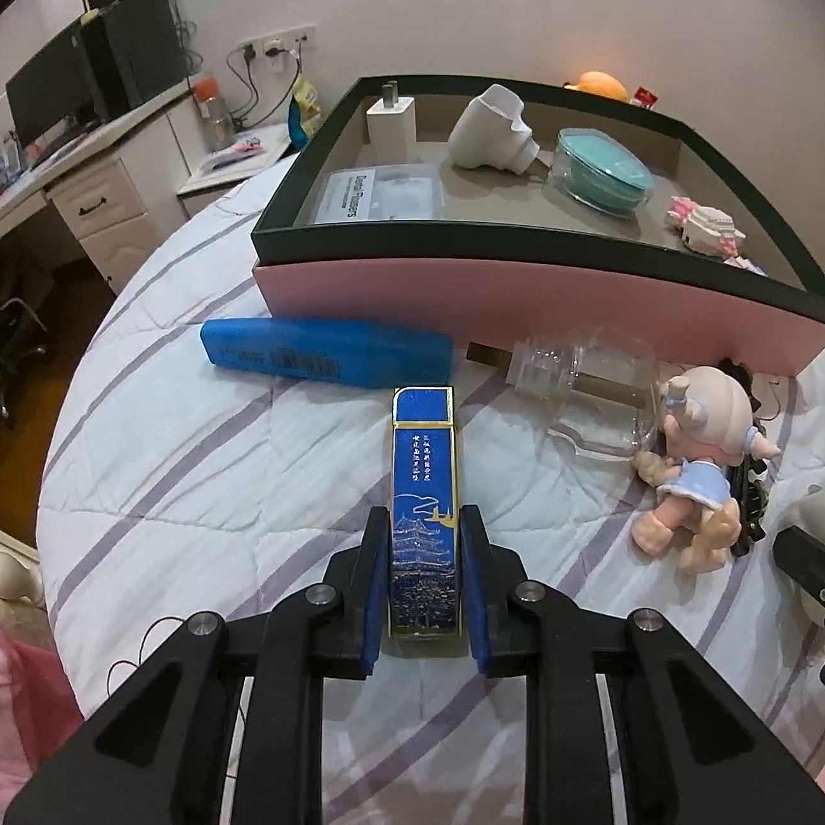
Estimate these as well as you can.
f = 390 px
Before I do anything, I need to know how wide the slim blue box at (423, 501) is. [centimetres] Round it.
Around 2 cm across.
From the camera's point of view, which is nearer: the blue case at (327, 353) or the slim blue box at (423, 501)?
The slim blue box sits closer.
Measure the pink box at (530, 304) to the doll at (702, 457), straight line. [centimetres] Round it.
8 cm
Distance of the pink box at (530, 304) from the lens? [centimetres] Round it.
Roughly 13 cm from the viewpoint.
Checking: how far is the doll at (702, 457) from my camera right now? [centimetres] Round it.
The camera is 11 cm from the doll at (702, 457).
